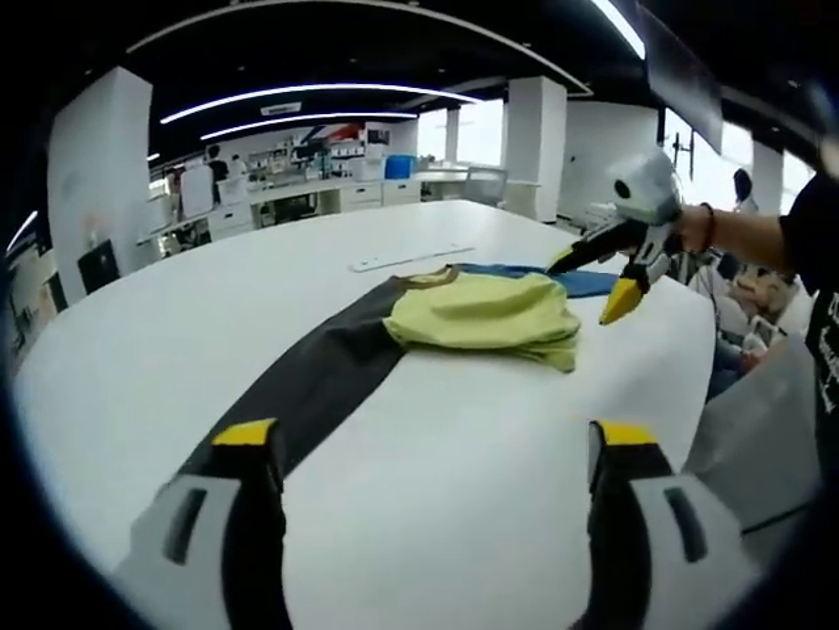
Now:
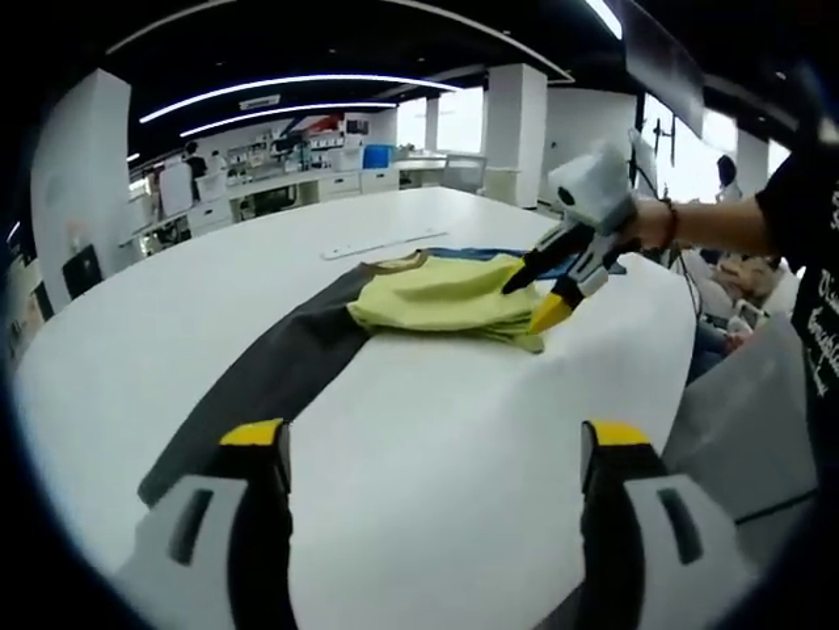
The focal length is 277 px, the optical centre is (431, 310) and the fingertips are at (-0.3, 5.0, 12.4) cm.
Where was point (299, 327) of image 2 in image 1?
[333, 341]
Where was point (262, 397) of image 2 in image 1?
[295, 408]
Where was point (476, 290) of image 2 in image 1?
[510, 308]
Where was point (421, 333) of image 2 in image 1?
[456, 350]
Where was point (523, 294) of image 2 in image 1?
[557, 313]
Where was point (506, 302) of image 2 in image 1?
[540, 321]
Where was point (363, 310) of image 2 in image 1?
[399, 326]
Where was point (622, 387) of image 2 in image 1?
[647, 406]
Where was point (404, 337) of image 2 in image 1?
[438, 354]
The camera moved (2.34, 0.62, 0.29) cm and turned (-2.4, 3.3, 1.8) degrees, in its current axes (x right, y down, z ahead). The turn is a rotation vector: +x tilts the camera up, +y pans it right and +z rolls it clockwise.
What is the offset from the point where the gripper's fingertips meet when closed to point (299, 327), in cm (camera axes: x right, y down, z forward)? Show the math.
Same point in image 1: (333, 341)
Lens distortion: too large to triangulate
Depth ≈ 30.8 cm
Right of the camera ≈ -16.0 cm
Down from the camera ≈ 2.1 cm
Offset = (right, down, depth) - fingertips = (-16.0, 2.1, 30.8) - (-0.3, 5.0, 12.4) = (-15.7, -2.9, 18.4) cm
Would the fingertips close on that exact spot? no
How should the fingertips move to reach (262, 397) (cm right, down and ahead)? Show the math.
Same point in image 1: (295, 408)
Lens distortion: too large to triangulate
Depth ≈ 22.8 cm
Right of the camera ≈ -16.8 cm
Down from the camera ≈ 8.6 cm
Offset = (right, down, depth) - fingertips = (-16.8, 8.6, 22.8) - (-0.3, 5.0, 12.4) = (-16.5, 3.6, 10.4) cm
Would the fingertips close on that exact spot? no
